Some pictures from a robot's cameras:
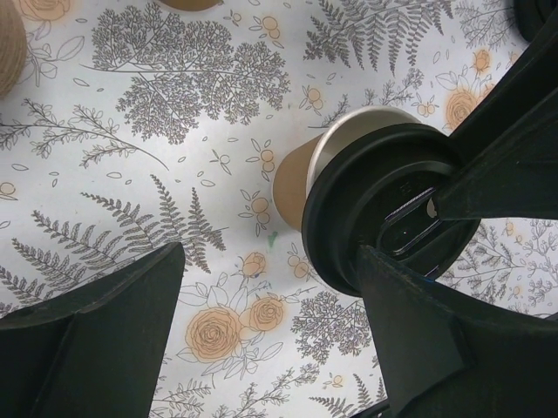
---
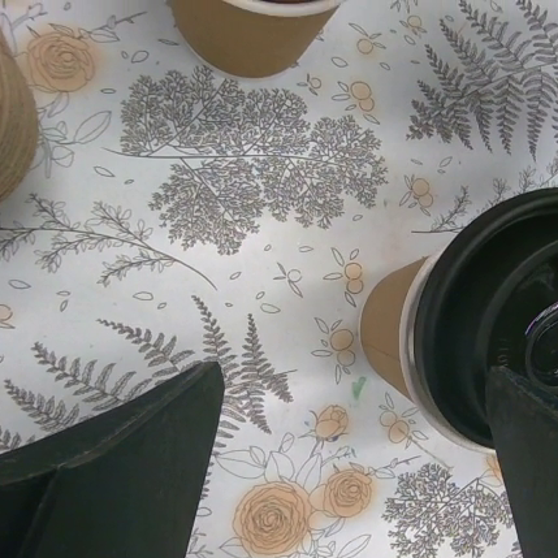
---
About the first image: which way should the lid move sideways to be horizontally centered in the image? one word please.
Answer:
Left
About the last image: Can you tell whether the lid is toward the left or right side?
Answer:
Right
